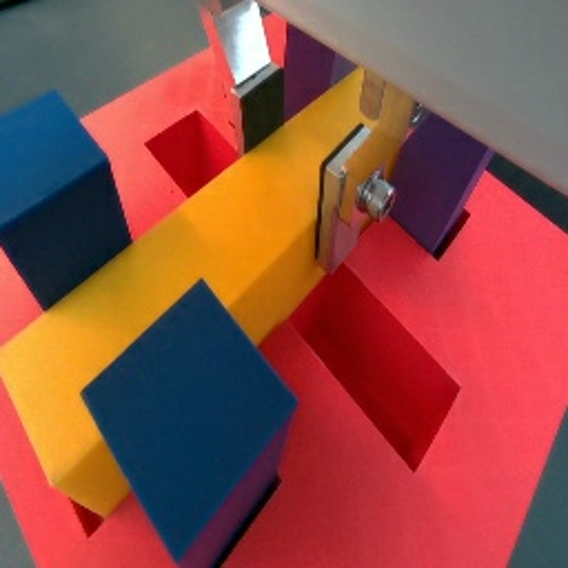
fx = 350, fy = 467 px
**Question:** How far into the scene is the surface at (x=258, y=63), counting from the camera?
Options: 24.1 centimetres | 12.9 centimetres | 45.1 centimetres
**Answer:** 12.9 centimetres

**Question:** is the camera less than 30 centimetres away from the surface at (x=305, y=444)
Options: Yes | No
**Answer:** Yes

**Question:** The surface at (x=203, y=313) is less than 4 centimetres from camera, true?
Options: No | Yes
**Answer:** No

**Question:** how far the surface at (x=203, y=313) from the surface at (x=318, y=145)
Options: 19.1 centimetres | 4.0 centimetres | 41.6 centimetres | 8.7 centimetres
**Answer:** 8.7 centimetres

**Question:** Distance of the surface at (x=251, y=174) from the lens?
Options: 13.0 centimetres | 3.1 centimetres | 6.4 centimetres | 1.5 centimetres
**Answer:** 13.0 centimetres

